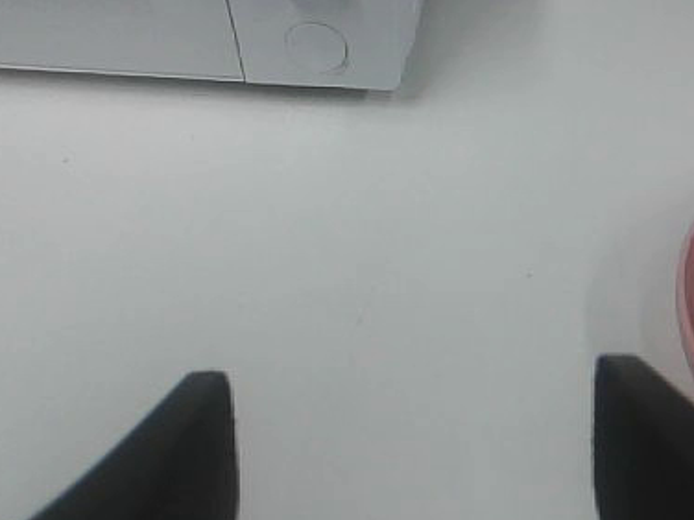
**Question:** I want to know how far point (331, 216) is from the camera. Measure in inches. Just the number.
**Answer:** 19.2

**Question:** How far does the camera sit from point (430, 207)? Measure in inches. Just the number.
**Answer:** 19.2

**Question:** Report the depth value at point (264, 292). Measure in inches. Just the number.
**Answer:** 18.1

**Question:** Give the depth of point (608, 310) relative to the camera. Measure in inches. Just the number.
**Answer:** 17.1

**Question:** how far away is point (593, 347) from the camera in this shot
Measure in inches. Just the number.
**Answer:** 16.7

